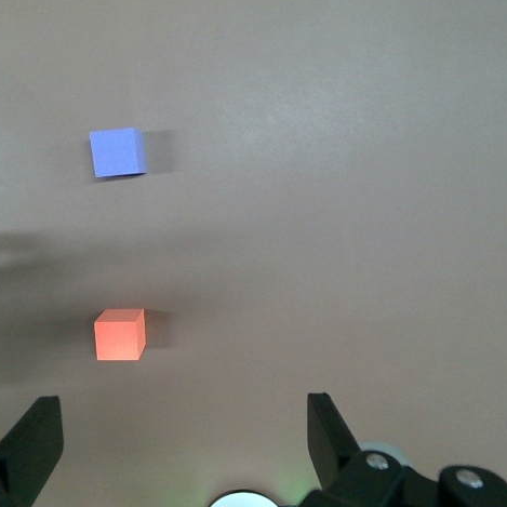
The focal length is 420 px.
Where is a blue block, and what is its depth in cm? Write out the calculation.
Position in the image: (119, 147)
Edge pixels: (93, 155), (144, 149)
Size in pixels = √((144 - 93)² + (155 - 149)²) = 51 px
Real size ≈ 7.1 cm
Depth = focal length · real size / size in pixels = 420 · 7.1 / 51 = 58.5 cm
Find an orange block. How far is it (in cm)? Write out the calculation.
Position in the image: (119, 328)
Edge pixels: (119, 309), (119, 359)
Size in pixels = 359 - 309 = 50 px
Real size ≈ 7.5 cm
Depth = focal length · real size / size in pixels = 420 · 7.5 / 50 = 63.0 cm
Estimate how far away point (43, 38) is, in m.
0.59
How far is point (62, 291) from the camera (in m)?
0.67
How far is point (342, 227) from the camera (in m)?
0.63
